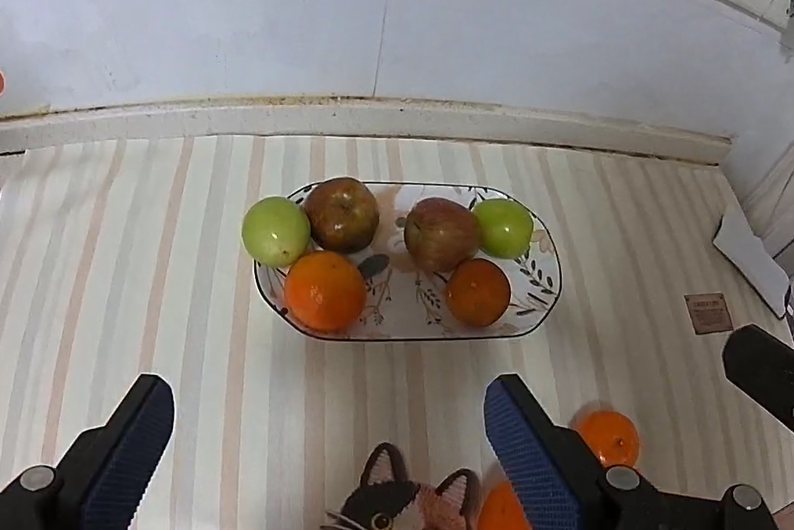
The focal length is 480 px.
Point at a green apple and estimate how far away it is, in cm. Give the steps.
Location: (277, 228)
Opposite edges: (251, 256), (299, 207)
Span in pixels = sqrt((299 - 251)^2 + (256 - 207)^2) = 69 px
Real span: about 5.4 cm
Distance = focal length * real span / span in pixels = 480 * 5.4 / 69 = 37.6 cm
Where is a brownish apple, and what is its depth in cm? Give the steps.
Location: (343, 210)
Opposite edges: (331, 179), (355, 252)
Span in pixels = sqrt((355 - 331)^2 + (252 - 179)^2) = 77 px
Real span: about 6.5 cm
Distance = focal length * real span / span in pixels = 480 * 6.5 / 77 = 40.5 cm
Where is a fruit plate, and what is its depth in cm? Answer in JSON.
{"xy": [403, 295], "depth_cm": 41.7}
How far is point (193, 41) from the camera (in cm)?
42.3
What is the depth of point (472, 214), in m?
0.403
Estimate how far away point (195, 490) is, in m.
0.329
